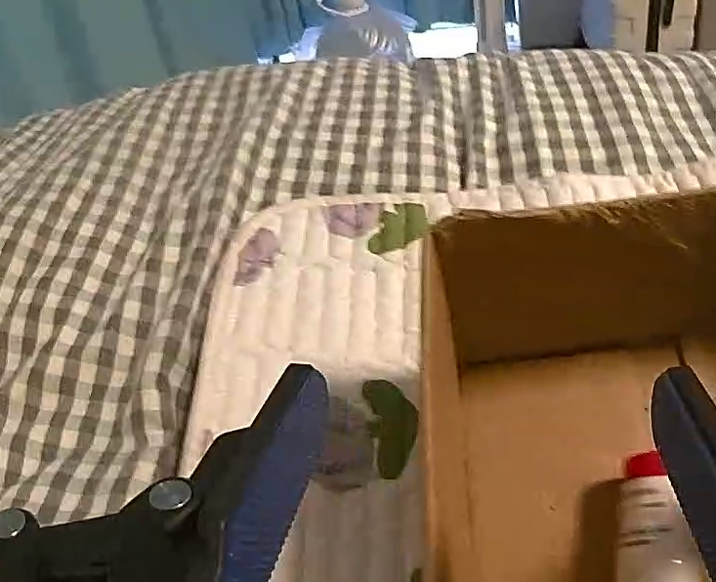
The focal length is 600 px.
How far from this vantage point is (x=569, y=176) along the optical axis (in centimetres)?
34.6

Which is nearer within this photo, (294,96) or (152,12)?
(294,96)

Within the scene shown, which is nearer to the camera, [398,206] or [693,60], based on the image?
[398,206]

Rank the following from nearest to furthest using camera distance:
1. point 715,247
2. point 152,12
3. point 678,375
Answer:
point 678,375
point 715,247
point 152,12

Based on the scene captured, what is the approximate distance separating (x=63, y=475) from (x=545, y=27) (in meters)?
2.079

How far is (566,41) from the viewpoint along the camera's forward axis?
1.912 m

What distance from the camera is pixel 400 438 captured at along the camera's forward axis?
28.6 centimetres

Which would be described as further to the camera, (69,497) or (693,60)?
(693,60)

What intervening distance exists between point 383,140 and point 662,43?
1474 mm

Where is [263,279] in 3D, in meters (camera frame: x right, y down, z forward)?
(-0.053, -0.006, 0.334)

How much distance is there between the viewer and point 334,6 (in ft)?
4.504

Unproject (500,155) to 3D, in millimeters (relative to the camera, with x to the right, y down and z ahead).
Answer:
(95, -91, 391)

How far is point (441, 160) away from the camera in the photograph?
0.395m

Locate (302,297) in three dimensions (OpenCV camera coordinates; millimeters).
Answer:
(-31, 4, 329)

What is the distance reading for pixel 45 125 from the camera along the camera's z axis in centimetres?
51.0

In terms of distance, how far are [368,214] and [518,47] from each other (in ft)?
6.171

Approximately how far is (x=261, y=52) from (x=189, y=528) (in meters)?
2.135

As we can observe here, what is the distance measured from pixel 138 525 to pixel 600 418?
0.790 ft

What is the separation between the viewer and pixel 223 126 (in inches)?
17.22

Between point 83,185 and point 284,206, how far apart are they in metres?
0.148

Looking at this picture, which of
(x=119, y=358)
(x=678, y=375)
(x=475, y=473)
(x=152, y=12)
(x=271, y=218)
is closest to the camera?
(x=678, y=375)

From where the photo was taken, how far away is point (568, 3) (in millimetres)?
1807

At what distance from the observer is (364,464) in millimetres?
277
